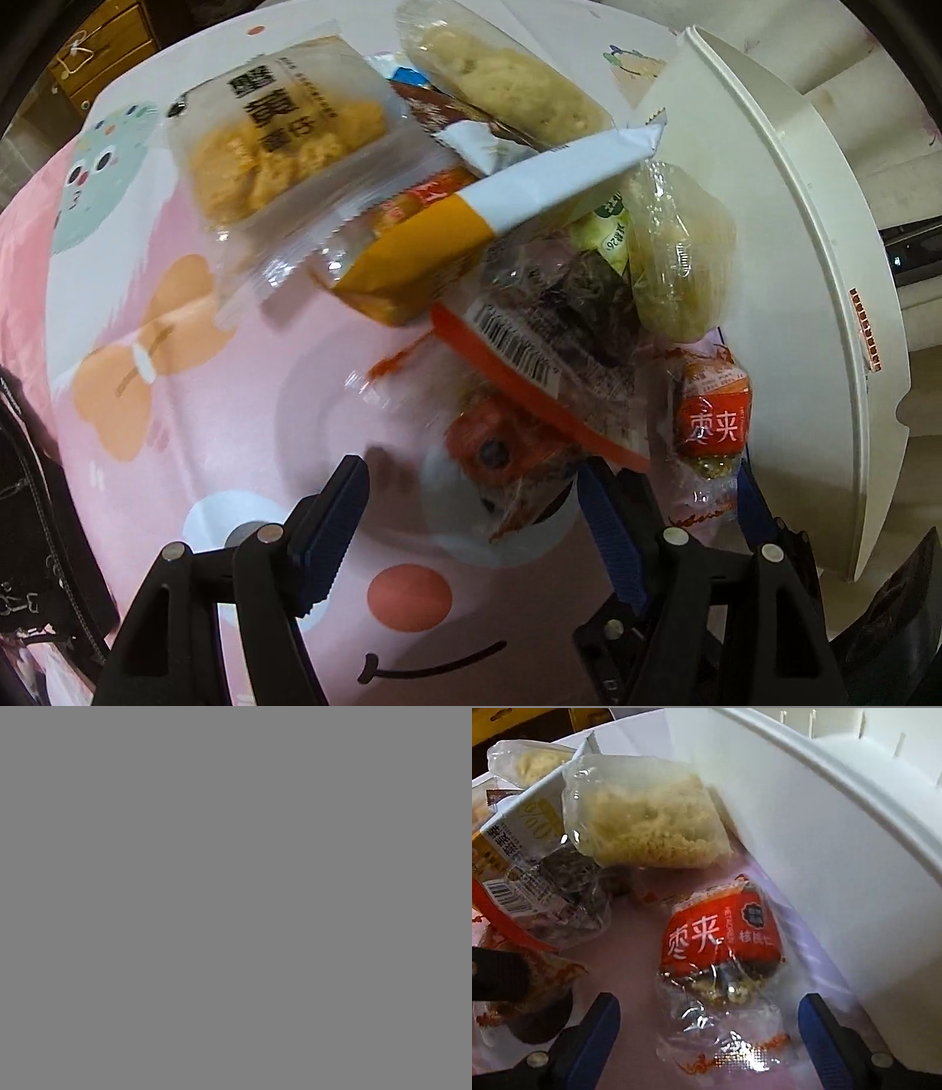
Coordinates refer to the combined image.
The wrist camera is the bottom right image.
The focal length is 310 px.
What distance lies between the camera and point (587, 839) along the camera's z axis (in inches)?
4.88

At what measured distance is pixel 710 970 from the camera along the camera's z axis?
0.358ft

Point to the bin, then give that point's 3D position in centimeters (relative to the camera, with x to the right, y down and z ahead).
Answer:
[885, 891], at (5.2, -0.3, 8.0)

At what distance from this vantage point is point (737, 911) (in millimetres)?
117

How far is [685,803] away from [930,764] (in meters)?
0.265

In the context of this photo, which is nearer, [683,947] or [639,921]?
[683,947]

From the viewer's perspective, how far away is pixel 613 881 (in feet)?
0.495

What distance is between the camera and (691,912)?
0.126 meters

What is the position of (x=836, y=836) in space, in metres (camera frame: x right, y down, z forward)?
(0.042, -0.021, 0.092)

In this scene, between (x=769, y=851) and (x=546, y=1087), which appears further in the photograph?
(x=769, y=851)

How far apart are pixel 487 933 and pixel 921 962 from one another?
6.81 inches

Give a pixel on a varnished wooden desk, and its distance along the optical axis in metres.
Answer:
(506, 710), 0.777 metres

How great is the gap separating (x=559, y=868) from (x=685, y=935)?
0.259ft

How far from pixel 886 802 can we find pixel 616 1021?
0.367 ft

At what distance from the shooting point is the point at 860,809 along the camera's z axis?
2.98 inches

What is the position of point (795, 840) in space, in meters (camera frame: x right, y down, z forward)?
(0.035, -0.024, 0.121)

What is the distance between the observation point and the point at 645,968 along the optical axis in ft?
0.457

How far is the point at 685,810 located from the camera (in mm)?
149

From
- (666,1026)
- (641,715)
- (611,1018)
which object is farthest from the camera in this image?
(641,715)
